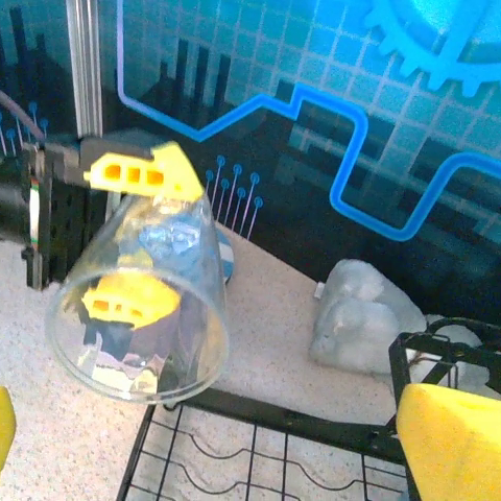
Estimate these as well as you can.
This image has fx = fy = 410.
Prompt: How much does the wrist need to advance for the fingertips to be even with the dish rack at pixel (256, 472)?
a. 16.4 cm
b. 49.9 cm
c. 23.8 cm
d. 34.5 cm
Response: c

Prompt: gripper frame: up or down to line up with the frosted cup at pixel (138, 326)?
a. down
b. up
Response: a

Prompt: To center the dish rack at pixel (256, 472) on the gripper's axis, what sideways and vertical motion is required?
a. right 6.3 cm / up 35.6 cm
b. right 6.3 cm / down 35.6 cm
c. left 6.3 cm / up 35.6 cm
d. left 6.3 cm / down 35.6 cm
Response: b

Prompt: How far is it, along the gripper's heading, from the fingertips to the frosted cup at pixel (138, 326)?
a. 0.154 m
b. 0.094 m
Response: b

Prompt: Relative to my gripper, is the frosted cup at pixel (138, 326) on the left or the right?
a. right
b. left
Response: b

